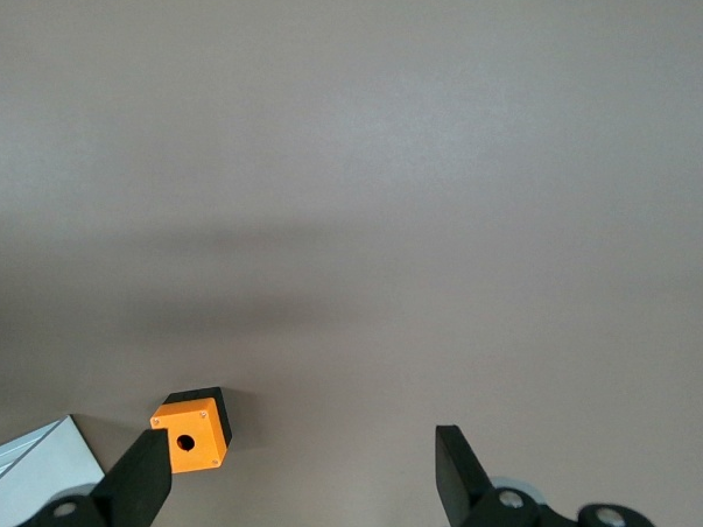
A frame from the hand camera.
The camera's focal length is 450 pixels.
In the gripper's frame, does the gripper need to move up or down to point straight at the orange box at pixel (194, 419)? down
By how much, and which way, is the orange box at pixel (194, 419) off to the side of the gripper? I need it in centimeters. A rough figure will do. left 15 centimetres
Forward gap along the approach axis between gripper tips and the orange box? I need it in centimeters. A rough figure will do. 36 centimetres
